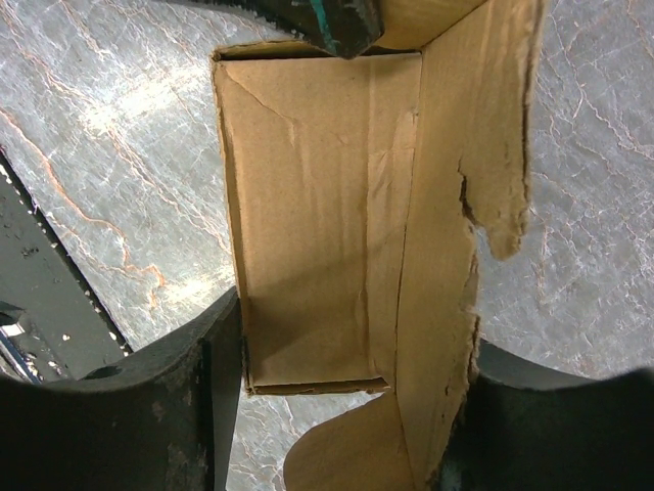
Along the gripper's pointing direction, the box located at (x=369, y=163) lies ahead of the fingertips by 1.2 cm.
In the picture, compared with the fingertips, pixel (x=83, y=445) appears lower.
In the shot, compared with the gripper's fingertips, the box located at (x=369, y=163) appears higher.
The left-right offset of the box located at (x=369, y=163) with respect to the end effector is 1.5 cm right.
